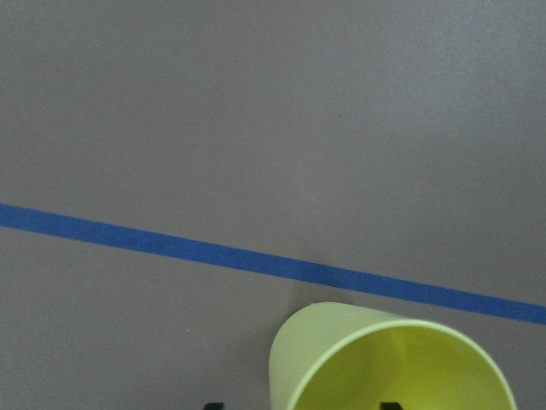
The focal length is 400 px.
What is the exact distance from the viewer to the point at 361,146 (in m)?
0.201

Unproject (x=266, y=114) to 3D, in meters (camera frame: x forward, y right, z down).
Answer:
(0.194, -0.003, -0.045)

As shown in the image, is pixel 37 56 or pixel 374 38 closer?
pixel 37 56

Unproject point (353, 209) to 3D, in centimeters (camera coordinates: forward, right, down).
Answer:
(19.9, 4.0, 0.1)

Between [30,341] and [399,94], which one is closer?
[30,341]

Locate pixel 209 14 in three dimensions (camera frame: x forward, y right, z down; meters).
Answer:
(0.191, -0.031, -0.093)

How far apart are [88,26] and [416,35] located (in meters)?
0.163

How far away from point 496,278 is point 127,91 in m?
0.208

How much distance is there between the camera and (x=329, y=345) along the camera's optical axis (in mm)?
134

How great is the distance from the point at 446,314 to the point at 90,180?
187 mm

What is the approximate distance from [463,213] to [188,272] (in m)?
0.143

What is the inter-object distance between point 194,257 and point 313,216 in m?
0.061

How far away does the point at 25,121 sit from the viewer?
17.7 centimetres

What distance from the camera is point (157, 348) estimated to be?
182 mm

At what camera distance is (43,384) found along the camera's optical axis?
17.4 centimetres

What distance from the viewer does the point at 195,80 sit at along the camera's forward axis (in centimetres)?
18.9

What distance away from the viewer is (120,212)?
0.182 meters

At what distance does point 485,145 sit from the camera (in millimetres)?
211

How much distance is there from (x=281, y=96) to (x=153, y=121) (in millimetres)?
63

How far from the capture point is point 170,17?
18.8 centimetres
